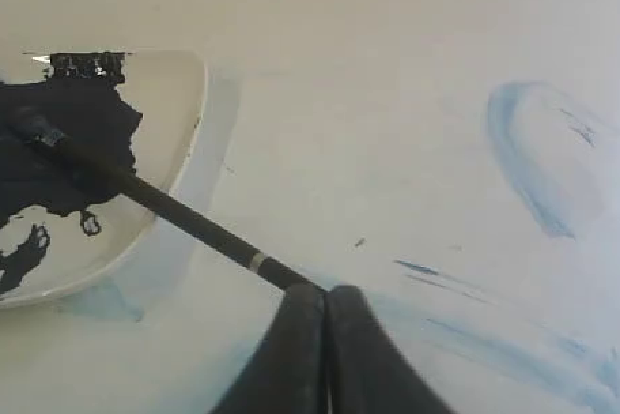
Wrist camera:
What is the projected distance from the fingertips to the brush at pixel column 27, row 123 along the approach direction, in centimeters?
33.0 cm

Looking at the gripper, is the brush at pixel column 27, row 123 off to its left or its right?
left

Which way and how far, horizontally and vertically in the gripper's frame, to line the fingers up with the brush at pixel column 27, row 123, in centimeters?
left by 18.6 cm, then down by 6.1 cm

